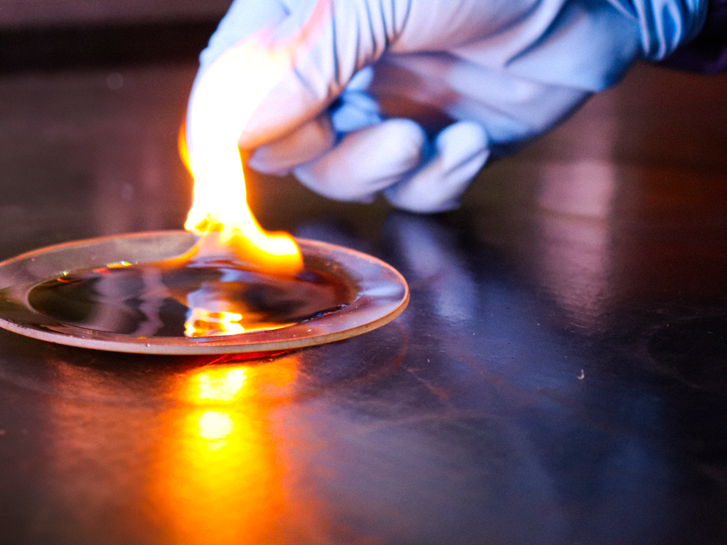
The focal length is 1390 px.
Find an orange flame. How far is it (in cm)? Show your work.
Pixel: (226, 165)
Edge pixels: (213, 334), (261, 30)
Apparent span = √((261 − 213)² + (334 − 30)²) = 308 px
True span ≈ 7.6 cm
Distance = focal length × true span ÷ apparent span = 1390 × 7.6 ÷ 308 = 34.3 cm
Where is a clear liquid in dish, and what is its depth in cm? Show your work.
Pixel: (188, 296)
Edge pixels: (28, 299), (351, 296)
Apparent span = √((351 − 28)² + (299 − 296)²) = 323 px
True span ≈ 7.1 cm
Distance = focal length × true span ÷ apparent span = 1390 × 7.1 ÷ 323 = 30.6 cm
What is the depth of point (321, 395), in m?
0.270
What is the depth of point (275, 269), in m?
0.324
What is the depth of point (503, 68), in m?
0.402
